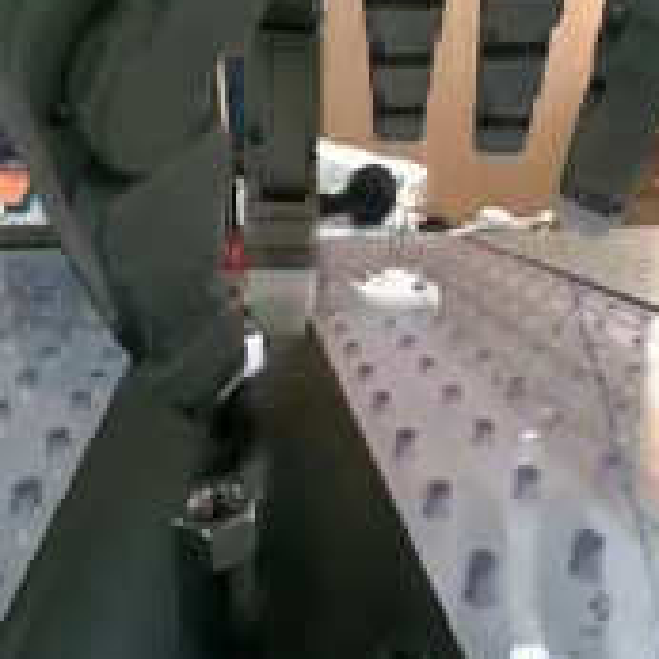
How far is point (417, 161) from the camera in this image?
2624 mm

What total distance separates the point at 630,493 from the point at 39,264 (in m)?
0.40

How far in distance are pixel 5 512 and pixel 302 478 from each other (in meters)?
0.07

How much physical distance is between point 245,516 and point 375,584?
0.082ft

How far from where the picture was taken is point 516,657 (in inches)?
3.32

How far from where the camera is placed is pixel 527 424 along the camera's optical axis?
15.4 cm

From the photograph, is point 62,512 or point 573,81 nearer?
point 62,512

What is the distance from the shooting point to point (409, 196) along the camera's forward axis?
4.015 feet

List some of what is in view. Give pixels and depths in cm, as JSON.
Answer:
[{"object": "larger nut", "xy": [222, 519], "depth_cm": 8.0}]

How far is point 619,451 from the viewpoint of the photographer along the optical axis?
0.14m

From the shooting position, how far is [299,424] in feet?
0.46

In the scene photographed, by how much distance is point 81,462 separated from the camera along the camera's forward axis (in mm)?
128

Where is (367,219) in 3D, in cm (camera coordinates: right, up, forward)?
(8.0, 17.3, 108.0)

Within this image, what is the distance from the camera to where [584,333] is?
0.743ft

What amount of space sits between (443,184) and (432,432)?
2.65 m

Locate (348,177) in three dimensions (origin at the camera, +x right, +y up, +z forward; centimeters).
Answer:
(4.4, 26.2, 118.4)

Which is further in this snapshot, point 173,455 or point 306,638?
point 173,455

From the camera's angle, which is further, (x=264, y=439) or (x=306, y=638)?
(x=264, y=439)
